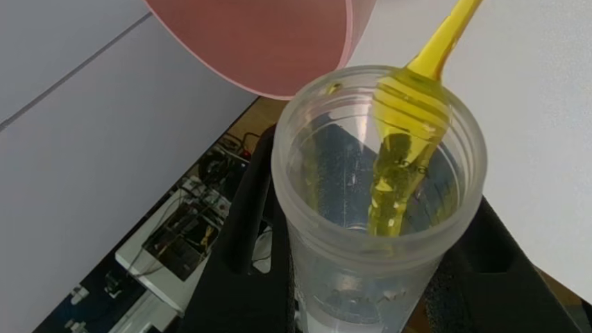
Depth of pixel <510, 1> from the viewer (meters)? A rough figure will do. 0.20 m, roughly.
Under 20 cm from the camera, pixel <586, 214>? No
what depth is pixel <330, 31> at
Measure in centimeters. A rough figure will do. It's 24 cm away.
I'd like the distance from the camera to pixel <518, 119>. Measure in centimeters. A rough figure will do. It's roughly 25 cm from the lens.
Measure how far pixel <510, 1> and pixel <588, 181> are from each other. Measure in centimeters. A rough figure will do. Roughly 12 cm.
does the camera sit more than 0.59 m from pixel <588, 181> No
